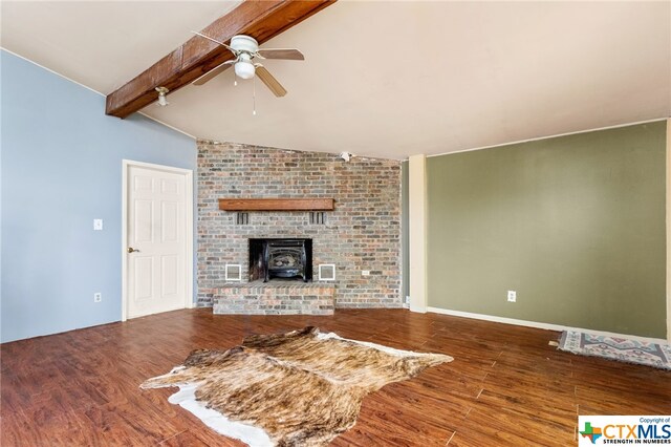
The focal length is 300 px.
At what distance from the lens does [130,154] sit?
3871 millimetres

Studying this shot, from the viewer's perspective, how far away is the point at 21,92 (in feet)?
10.1

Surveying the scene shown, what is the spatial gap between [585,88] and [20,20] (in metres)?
4.66

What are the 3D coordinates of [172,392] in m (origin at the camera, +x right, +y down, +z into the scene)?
(-1.11, 1.15, 2.06)

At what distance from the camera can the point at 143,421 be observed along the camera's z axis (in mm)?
1753

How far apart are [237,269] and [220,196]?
44.4 inches

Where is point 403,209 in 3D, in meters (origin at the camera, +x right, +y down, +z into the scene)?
(1.01, -0.21, 4.52)

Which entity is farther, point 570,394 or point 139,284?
point 139,284

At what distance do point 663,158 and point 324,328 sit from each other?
381 cm

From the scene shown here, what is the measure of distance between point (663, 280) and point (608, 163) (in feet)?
4.08

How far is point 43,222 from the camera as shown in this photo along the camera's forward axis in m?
3.20

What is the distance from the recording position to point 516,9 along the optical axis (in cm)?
177

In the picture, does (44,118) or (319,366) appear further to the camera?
(44,118)

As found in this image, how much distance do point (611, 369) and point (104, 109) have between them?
5.71 m

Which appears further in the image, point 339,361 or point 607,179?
point 607,179

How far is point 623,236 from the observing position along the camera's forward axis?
10.1 ft

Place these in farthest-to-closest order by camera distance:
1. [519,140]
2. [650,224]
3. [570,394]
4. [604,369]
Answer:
1. [519,140]
2. [650,224]
3. [604,369]
4. [570,394]

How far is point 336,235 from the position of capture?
15.0ft

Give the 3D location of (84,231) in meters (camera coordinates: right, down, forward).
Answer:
(-2.89, 0.09, 3.49)

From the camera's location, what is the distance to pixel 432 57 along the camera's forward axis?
2.22 metres

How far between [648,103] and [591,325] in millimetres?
2211

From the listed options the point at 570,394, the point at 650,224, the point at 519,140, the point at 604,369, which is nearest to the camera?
the point at 570,394

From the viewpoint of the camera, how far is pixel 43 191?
320cm
